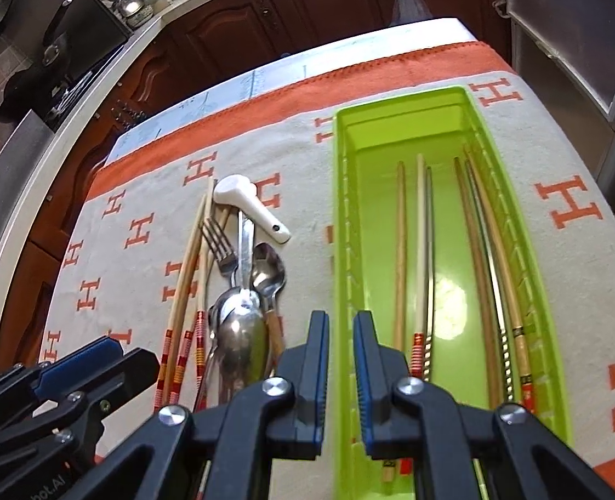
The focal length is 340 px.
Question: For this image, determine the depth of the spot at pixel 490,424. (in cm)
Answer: 6.5 cm.

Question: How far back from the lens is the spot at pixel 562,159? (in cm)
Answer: 21.6 cm.

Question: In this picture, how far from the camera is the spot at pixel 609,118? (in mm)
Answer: 418 mm.

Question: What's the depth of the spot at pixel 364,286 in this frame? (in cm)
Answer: 23.2 cm.

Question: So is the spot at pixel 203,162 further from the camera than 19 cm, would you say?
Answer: Yes.

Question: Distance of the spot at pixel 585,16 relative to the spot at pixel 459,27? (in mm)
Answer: 380 mm.

